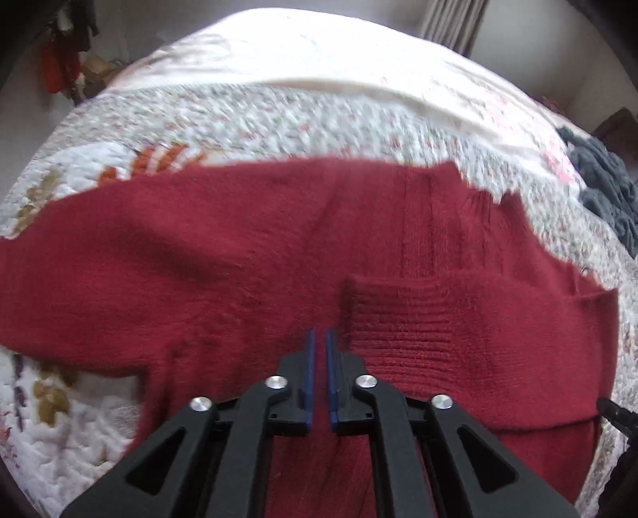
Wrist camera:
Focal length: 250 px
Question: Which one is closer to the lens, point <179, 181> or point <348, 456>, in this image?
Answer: point <348, 456>

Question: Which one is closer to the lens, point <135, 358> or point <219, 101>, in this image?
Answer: point <135, 358>

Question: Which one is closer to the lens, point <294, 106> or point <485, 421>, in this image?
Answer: point <485, 421>

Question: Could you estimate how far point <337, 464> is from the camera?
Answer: Its depth is about 9.6 cm.

